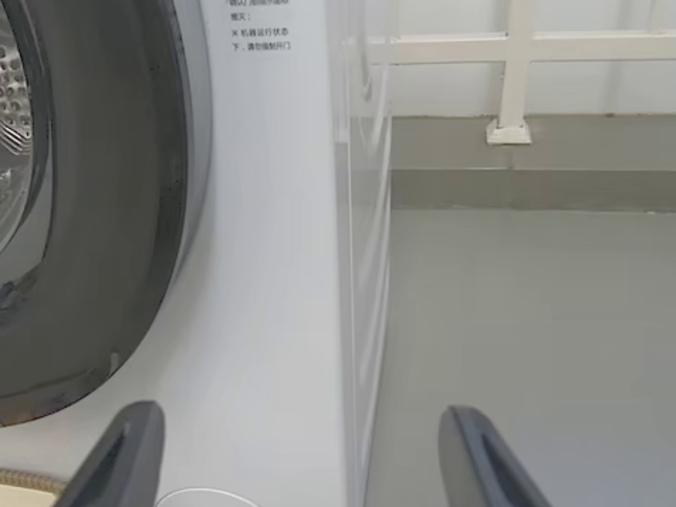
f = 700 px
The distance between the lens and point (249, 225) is 39.2 centimetres.
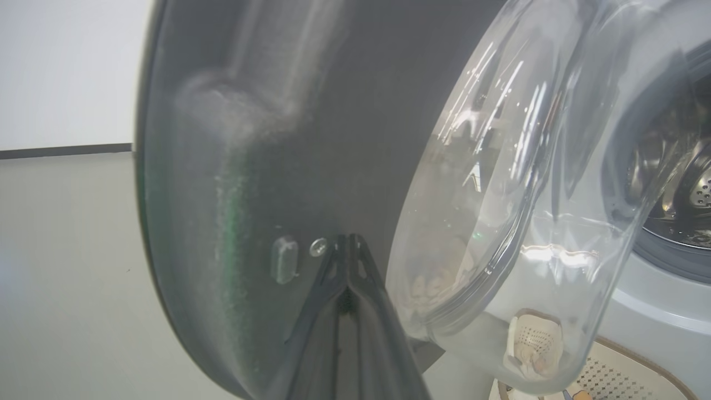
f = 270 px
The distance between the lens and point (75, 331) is 47.2 centimetres.
